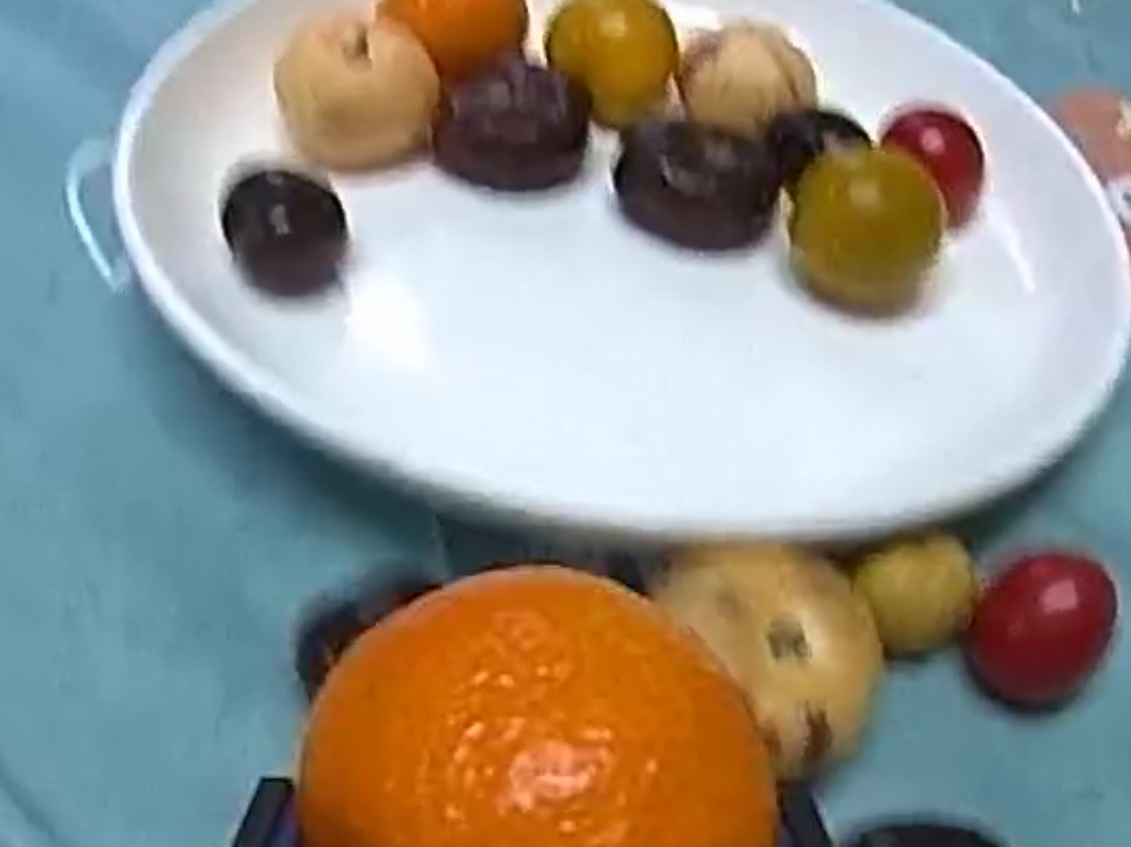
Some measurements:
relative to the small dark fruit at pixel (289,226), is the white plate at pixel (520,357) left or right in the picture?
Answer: right
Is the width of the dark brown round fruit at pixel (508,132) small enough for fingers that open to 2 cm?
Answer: no
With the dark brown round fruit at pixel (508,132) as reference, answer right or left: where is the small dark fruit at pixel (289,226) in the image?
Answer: left
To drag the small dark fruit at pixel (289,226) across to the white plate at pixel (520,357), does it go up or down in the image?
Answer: down
